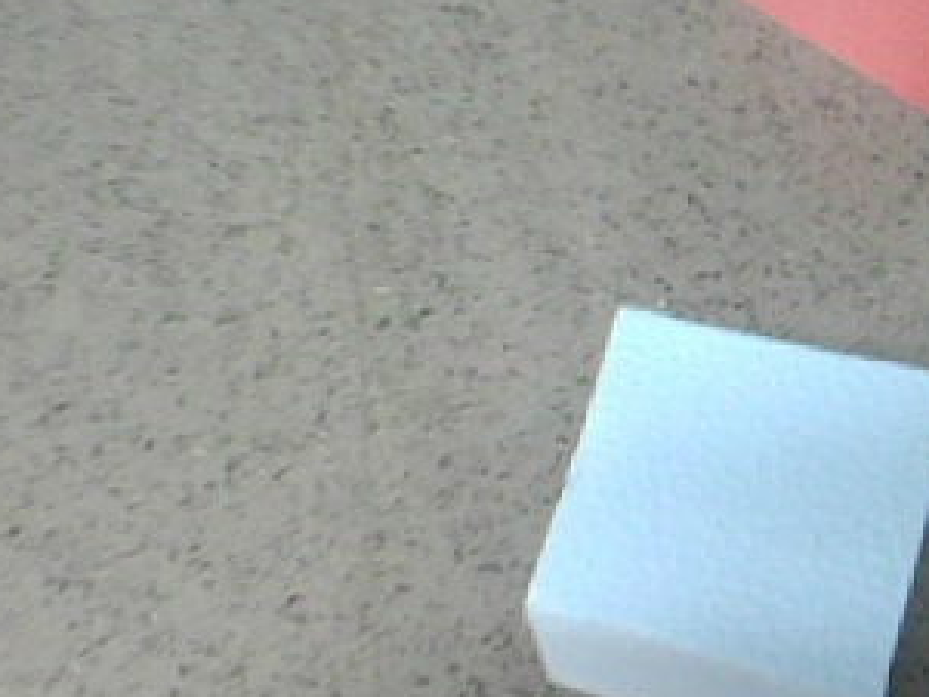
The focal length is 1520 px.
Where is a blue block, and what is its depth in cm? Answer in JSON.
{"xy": [726, 569], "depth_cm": 25.6}
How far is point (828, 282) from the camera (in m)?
0.335
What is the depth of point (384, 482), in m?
0.337
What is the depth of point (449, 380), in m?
0.343
